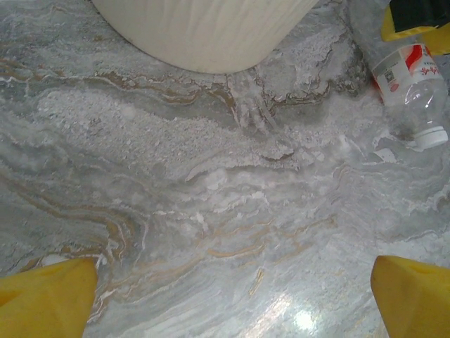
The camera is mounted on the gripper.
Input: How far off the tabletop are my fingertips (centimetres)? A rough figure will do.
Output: Roughly 13 cm
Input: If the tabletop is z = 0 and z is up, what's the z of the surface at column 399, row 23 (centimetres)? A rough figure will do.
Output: Roughly 8 cm
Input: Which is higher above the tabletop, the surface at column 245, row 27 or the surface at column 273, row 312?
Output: The surface at column 245, row 27
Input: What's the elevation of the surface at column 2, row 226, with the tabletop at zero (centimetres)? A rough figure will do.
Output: Roughly 0 cm
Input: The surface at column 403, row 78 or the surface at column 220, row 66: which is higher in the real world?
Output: The surface at column 403, row 78
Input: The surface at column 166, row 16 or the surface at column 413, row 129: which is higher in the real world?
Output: The surface at column 166, row 16
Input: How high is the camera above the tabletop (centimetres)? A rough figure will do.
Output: Roughly 22 cm
